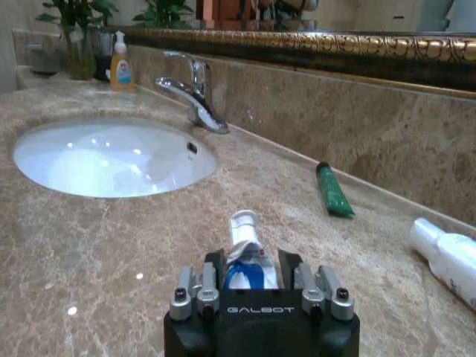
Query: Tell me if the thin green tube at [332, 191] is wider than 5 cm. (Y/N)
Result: N
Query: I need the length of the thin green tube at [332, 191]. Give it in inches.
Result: It's about 3.5 in long.
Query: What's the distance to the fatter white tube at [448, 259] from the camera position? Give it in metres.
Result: Its depth is about 0.220 m.
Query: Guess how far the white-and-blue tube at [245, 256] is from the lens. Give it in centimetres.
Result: 19.5 cm, roughly.
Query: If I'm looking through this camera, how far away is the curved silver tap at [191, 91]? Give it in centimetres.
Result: Roughly 56.5 cm from the viewpoint.
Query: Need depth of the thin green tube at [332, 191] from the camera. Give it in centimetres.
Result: It's roughly 33.5 cm from the lens.
